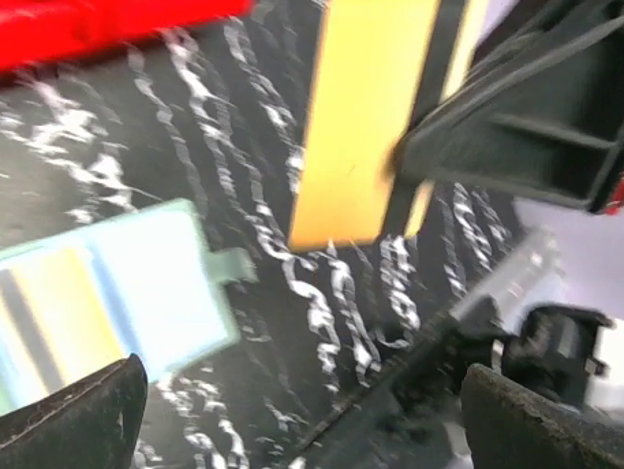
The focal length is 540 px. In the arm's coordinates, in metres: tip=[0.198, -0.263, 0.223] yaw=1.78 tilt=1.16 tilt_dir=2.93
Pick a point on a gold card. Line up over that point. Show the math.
Gold card: at (400, 34)
Where the gripper would land: (58, 370)
Gap right in the image ~ 0.016 m
Gap up in the image ~ 0.097 m
Image right, in the arm's axes = (cos(yaw), sin(yaw)) = (cos(1.78), sin(1.78)) = (-0.208, 0.978)
Image up, in the arm's axes = (-sin(yaw), cos(yaw)) = (-0.978, -0.208)
Move = gap right * image right + gap up * image up = 0.016 * (-0.208, 0.978) + 0.097 * (-0.978, -0.208) = (-0.098, -0.005) m
Target = tip + move = (0.198, -0.263) + (-0.098, -0.005) = (0.100, -0.268) m
Distance to move = sqrt((-0.098)**2 + (-0.005)**2) = 0.098 m
Lined up before moving (within 0.02 m)? 0.098 >= 0.02, so no
